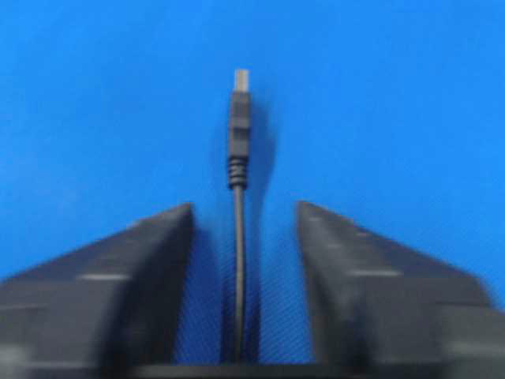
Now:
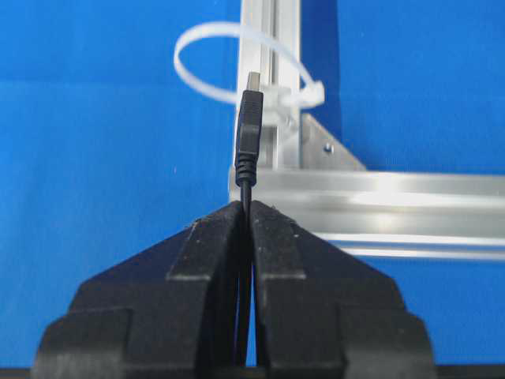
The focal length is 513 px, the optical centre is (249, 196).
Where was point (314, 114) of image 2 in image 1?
out of view
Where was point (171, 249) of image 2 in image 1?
on the gripper
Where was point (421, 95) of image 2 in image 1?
out of view
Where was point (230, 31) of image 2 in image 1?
out of view
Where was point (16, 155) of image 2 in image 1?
out of view
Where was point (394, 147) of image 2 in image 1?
out of view
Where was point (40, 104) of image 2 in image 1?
out of view
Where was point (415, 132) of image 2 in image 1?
out of view
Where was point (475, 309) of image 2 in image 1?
out of view
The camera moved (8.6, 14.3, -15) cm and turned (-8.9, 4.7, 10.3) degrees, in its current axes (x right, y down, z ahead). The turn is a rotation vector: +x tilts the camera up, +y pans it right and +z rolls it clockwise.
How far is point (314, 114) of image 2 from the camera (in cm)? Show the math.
In image 1: out of view, so can't triangulate
Estimated depth ≈ 26.4 cm
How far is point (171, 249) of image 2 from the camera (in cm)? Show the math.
In image 1: it moves with the camera, so can't triangulate
Estimated depth ≈ 9.9 cm
